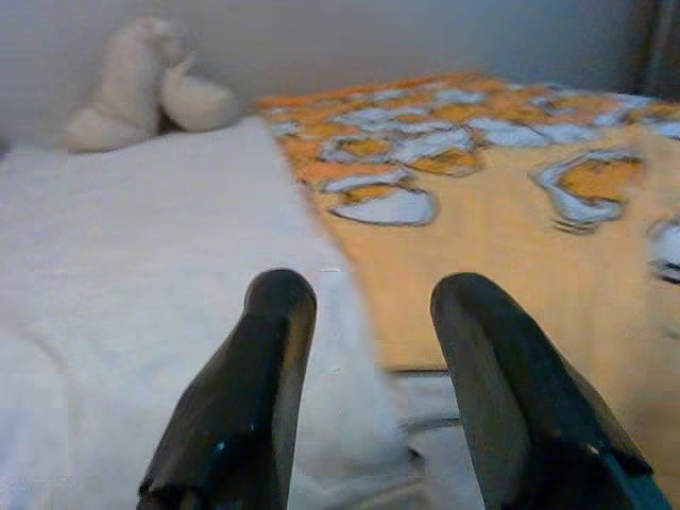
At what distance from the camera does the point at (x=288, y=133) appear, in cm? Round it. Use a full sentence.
The point at (x=288, y=133) has a depth from the camera of 100 centimetres.

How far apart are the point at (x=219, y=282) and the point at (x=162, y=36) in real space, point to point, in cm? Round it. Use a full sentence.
A string stretched from the point at (x=219, y=282) to the point at (x=162, y=36) would measure 95 centimetres.

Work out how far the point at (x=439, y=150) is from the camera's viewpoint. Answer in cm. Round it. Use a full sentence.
Seen from the camera, the point at (x=439, y=150) lies at a depth of 76 centimetres.

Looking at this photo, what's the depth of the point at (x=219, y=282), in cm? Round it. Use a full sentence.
The range from the camera to the point at (x=219, y=282) is 48 centimetres.

